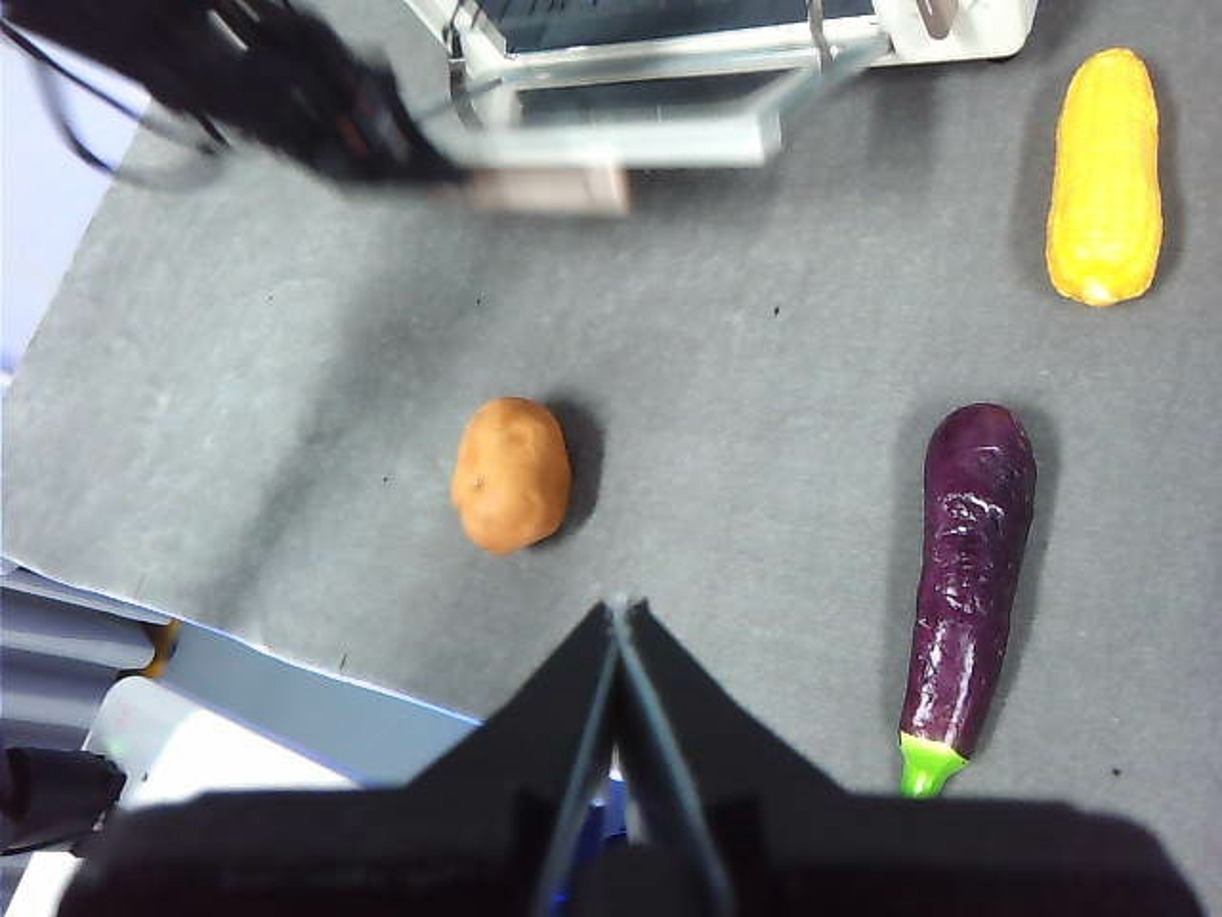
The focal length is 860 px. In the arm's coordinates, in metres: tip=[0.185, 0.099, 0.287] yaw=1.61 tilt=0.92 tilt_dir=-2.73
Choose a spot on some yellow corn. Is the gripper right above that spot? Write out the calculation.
Yellow corn: at (1104, 214)
Where the gripper would land: (909, 795)
Error right in the picture ≈ 0.120 m
Error up in the picture ≈ 0.223 m
Picture right, in the arm's axes = (cos(yaw), sin(yaw)) = (cos(1.61), sin(1.61)) = (-0.039, 0.999)
Picture up, in the arm's axes = (-sin(yaw), cos(yaw)) = (-0.999, -0.039)
Move = error right × picture right + error up × picture up = 0.120 × (-0.039, 0.999) + 0.223 × (-0.999, -0.039) = (-0.227, 0.111) m
Goal = tip + move = (0.185, 0.099) + (-0.227, 0.111) = (-0.042, 0.210) m
Length of the move = √((-0.227)² + 0.111²) = 0.253 m
Lined up (within 0.02 m)? 0.253 ≥ 0.02, so no
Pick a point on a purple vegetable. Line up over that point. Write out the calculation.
Purple vegetable: at (978, 459)
Where the gripper would land: (909, 795)
Error right in the picture ≈ 0.052 m
Error up in the picture ≈ 0.123 m
Picture right, in the arm's axes = (cos(yaw), sin(yaw)) = (cos(1.61), sin(1.61)) = (-0.039, 0.999)
Picture up, in the arm's axes = (-sin(yaw), cos(yaw)) = (-0.999, -0.039)
Move = error right × picture right + error up × picture up = 0.052 × (-0.039, 0.999) + 0.123 × (-0.999, -0.039) = (-0.125, 0.047) m
Goal = tip + move = (0.185, 0.099) + (-0.125, 0.047) = (0.060, 0.146) m
Length of the move = √((-0.125)² + 0.047²) = 0.134 m
Lined up to begin with (within 0.02 m)? 0.134 ≥ 0.02, so no
